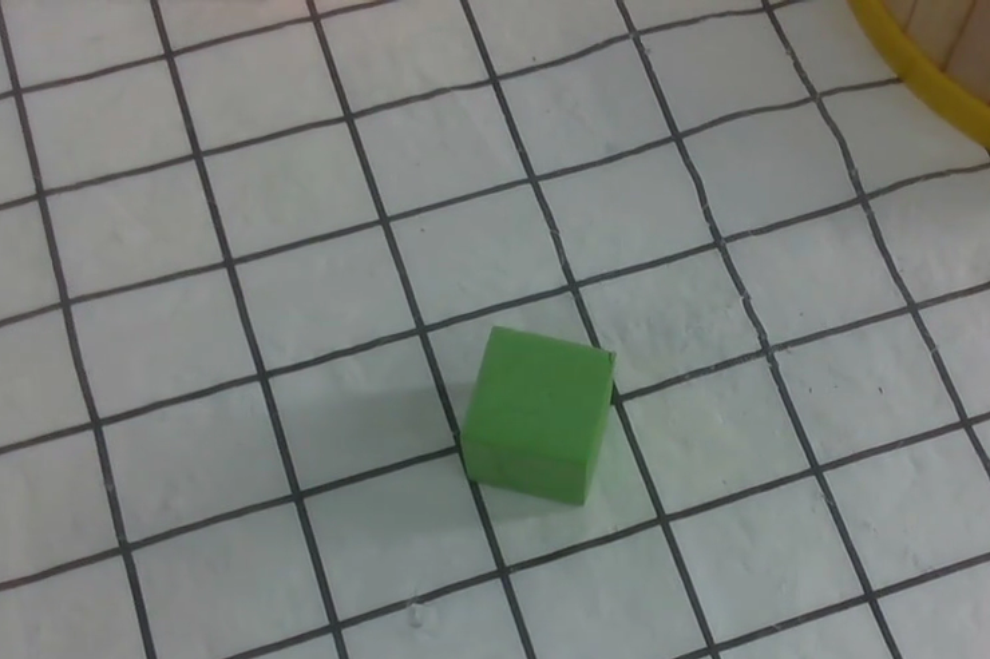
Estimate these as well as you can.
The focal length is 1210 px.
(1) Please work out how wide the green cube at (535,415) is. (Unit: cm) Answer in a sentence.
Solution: The width of the green cube at (535,415) is 3.7 cm.
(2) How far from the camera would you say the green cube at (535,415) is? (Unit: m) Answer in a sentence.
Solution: Seen from the camera, the green cube at (535,415) lies at a depth of 0.316 m.
